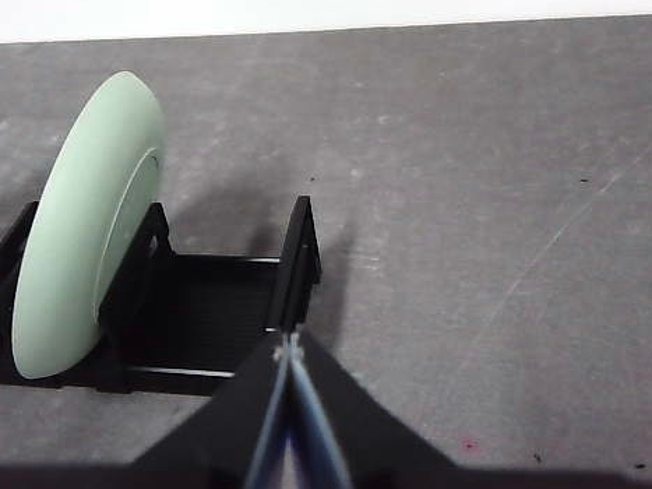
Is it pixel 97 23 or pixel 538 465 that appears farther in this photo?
pixel 97 23

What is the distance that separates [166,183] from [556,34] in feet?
1.490

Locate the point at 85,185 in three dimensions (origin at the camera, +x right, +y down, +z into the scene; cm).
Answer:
(-12.0, -3.0, 30.8)

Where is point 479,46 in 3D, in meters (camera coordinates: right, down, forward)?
(0.169, -0.219, 0.701)

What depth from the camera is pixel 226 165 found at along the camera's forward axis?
59.8 centimetres

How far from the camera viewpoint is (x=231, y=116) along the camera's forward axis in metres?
0.656

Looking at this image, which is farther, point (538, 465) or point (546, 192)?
point (546, 192)

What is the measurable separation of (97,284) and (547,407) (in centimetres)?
27.7

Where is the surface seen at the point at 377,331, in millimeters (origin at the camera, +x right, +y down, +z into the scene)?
(36, 61, 444)

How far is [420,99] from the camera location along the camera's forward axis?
64.0cm

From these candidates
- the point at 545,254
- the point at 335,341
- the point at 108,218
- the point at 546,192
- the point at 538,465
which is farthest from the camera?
the point at 546,192

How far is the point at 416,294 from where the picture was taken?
0.465 m

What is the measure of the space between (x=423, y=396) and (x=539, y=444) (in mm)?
71

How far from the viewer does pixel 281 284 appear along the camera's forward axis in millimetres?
379

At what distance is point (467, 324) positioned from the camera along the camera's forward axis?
441 mm

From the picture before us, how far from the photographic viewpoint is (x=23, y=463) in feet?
1.302

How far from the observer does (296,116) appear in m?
0.643

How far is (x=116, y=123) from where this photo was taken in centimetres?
32.9

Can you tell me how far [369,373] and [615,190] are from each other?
25.8cm

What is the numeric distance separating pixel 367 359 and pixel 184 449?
0.353 metres

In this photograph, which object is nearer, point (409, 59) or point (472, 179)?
point (472, 179)

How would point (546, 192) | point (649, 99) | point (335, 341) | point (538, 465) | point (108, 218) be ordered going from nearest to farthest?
point (108, 218), point (538, 465), point (335, 341), point (546, 192), point (649, 99)

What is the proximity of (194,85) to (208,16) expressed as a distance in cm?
13.4
